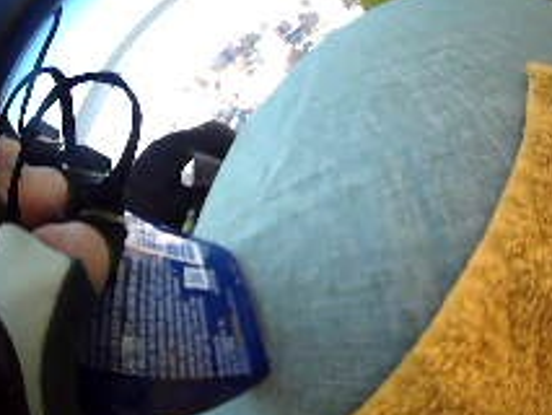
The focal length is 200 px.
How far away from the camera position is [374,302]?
0.063 m

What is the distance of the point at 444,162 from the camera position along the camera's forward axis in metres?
0.068

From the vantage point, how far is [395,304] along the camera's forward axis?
0.190 feet

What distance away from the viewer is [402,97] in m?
0.098

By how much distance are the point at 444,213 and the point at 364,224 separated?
0.034m

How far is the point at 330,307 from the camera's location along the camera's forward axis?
0.074 meters

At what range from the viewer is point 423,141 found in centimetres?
7.9

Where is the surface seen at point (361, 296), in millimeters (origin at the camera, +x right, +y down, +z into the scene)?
(33, 35, 68)

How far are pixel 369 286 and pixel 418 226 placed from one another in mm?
31

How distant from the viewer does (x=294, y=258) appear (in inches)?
3.87

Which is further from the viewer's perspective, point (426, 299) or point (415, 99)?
point (415, 99)

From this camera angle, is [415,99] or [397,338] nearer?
[397,338]

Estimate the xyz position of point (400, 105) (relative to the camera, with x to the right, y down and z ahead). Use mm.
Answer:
(74, -64, 98)

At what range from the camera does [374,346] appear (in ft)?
0.182

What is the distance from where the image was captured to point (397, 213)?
73mm

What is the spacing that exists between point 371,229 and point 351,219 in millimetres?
12

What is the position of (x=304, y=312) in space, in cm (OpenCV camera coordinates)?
(1.3, 4.7, 8.0)

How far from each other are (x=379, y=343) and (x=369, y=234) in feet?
0.145

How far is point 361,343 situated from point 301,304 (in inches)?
1.27

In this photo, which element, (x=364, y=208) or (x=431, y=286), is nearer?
(x=431, y=286)
